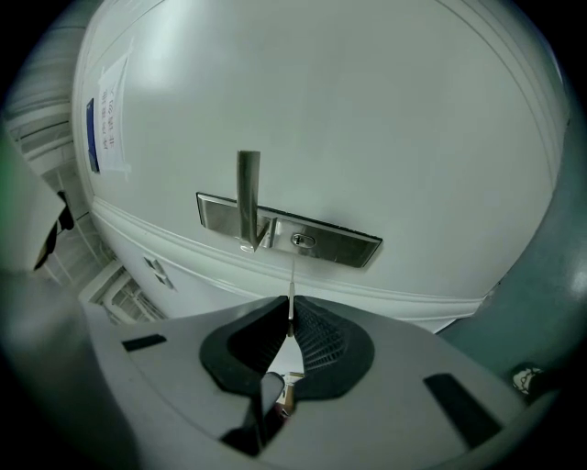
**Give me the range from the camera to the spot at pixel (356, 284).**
Roughly 26.2 cm.

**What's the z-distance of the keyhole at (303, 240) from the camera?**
Roughly 21.2 cm.

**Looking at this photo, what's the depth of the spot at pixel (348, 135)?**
Roughly 13.4 cm.

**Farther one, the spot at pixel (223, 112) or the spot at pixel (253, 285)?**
The spot at pixel (253, 285).

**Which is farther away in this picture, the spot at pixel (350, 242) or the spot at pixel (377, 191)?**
The spot at pixel (350, 242).

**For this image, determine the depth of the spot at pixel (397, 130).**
Roughly 11.8 cm.

